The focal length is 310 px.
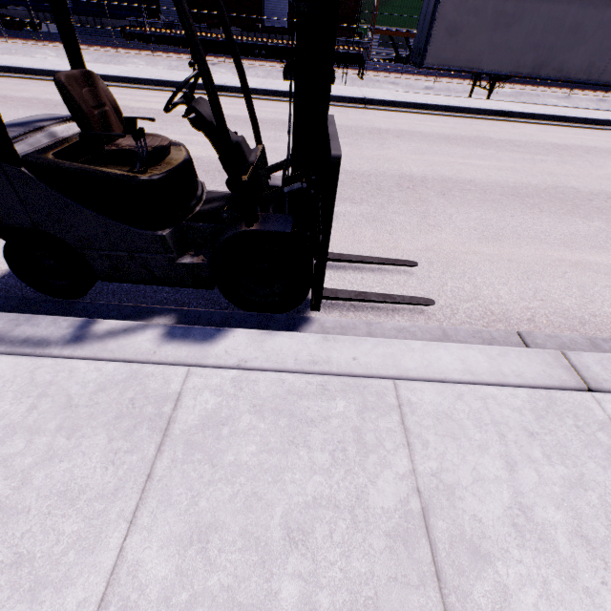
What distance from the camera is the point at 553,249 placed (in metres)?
3.88

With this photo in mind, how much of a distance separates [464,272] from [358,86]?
58.6 ft

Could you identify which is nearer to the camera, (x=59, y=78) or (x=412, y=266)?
(x=59, y=78)

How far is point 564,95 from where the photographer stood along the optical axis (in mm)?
17969

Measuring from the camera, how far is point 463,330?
8.36ft

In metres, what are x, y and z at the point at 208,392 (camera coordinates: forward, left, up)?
(1.74, 0.55, -0.50)

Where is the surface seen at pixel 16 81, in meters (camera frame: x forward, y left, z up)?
(9.77, 9.23, 7.16)

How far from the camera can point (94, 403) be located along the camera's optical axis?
1642 mm

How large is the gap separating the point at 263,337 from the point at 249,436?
66 cm

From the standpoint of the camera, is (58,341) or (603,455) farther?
(58,341)

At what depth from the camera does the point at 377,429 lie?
1.65m

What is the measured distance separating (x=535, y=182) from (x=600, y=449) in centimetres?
592

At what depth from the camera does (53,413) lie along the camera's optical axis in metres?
1.58

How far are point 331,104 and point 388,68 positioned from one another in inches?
548

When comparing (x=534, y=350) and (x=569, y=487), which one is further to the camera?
(x=534, y=350)

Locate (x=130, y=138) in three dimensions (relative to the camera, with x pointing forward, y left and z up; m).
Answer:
(2.34, 1.34, 1.27)

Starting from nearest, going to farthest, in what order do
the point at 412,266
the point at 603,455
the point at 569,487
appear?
the point at 569,487, the point at 603,455, the point at 412,266

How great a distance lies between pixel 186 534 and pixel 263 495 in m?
0.33

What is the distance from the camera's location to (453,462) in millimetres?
1543

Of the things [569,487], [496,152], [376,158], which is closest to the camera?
[569,487]

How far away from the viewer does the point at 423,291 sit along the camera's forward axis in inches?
119

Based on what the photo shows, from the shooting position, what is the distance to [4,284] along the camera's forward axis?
2.68 metres

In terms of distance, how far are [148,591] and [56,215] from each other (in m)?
2.23
